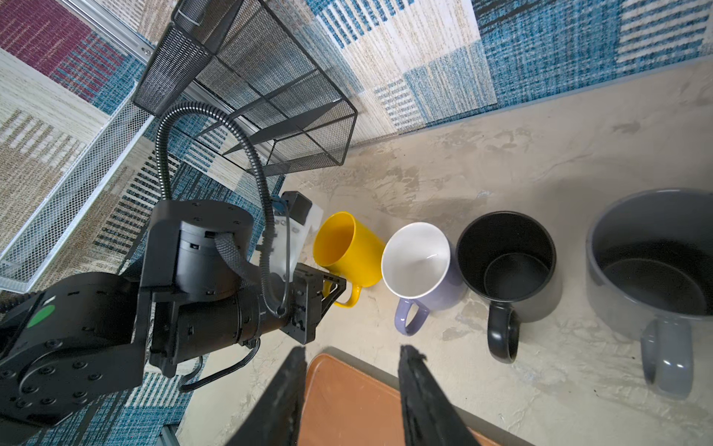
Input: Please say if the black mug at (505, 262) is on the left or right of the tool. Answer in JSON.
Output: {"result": "right"}
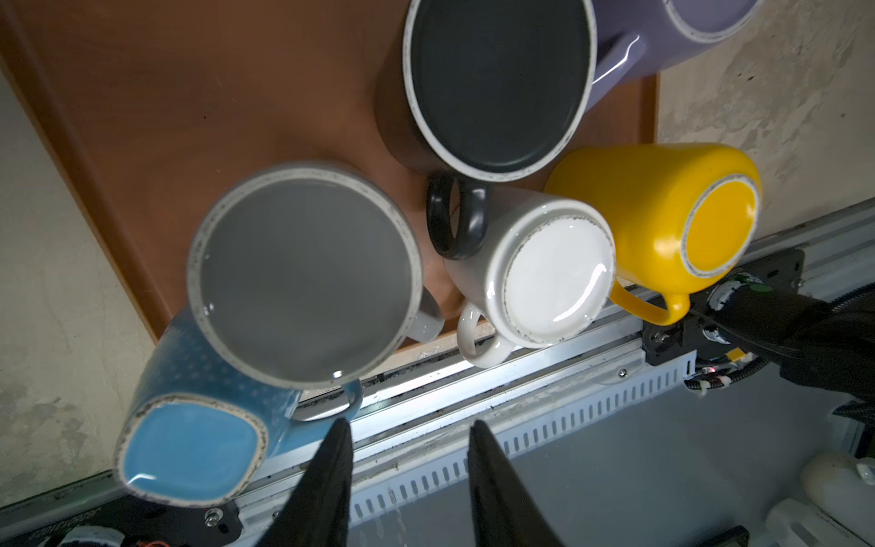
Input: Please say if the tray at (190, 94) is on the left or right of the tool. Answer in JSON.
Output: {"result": "left"}
